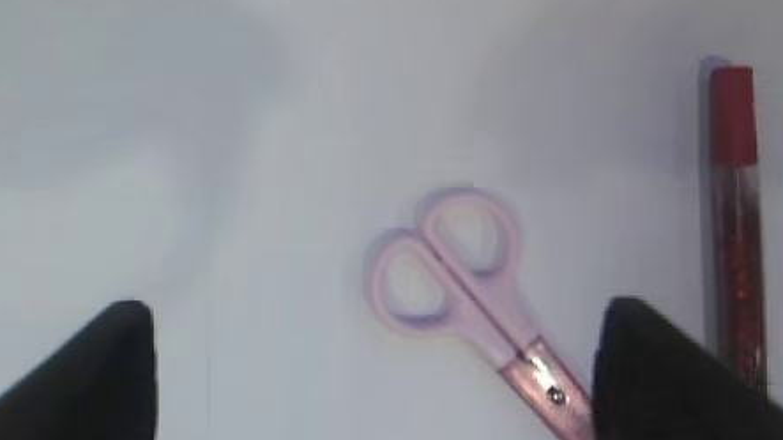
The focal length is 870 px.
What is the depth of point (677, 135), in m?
0.290
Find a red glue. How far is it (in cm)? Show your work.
Pixel: (732, 230)
Opposite edges: (712, 231), (760, 228)
Apparent size = sqrt((760 - 712)^2 + (231 - 228)^2) = 48 px
Actual size ≈ 1.5 cm
Distance from the camera = focal length * actual size / apparent size = 870 * 1.5 / 48 = 27.2 cm
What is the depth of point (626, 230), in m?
0.286
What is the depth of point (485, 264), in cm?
28.0
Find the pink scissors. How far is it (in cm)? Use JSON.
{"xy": [478, 301], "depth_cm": 27.8}
